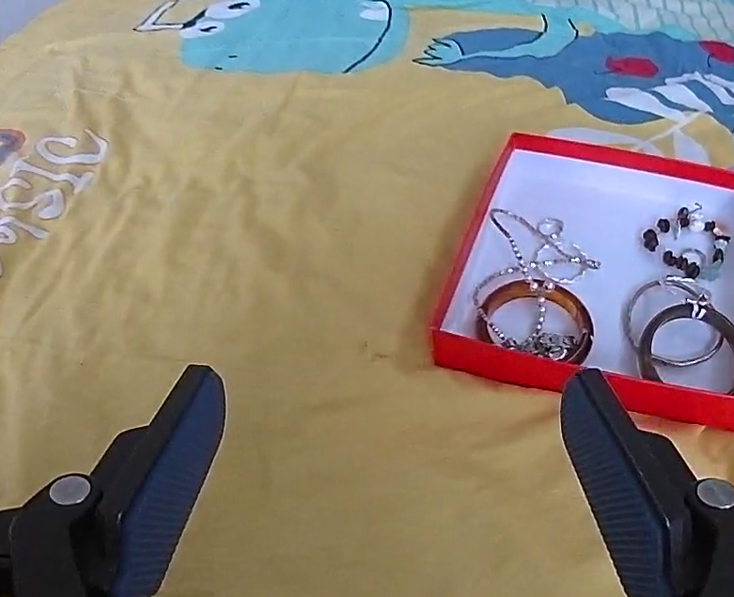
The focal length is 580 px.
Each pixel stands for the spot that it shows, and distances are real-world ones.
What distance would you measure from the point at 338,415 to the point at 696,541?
0.26 meters

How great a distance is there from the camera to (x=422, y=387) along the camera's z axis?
0.33m

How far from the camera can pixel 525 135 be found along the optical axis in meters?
0.42

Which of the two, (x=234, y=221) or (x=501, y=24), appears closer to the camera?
(x=234, y=221)

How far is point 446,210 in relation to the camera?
1.401 ft

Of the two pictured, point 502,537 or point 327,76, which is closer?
point 502,537

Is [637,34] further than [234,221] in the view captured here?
Yes

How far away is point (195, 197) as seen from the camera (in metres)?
0.48

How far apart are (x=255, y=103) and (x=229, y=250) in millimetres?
213

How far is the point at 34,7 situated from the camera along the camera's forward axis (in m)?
1.61

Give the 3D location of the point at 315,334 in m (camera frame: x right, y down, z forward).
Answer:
(-0.032, 0.023, 0.364)

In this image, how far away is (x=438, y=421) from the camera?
1.023 feet

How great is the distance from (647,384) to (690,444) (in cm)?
4.7

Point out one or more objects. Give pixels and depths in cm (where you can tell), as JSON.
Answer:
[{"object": "yellow bedspread", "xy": [230, 299], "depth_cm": 39.2}, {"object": "red box", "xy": [662, 394], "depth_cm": 27.6}, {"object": "tangled bangles", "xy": [536, 322]}]

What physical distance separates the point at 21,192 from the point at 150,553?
0.55 metres

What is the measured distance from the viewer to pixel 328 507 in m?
0.29

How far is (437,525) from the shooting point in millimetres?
272

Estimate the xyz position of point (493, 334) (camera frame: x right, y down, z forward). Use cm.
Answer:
(7.7, 2.2, 34.7)
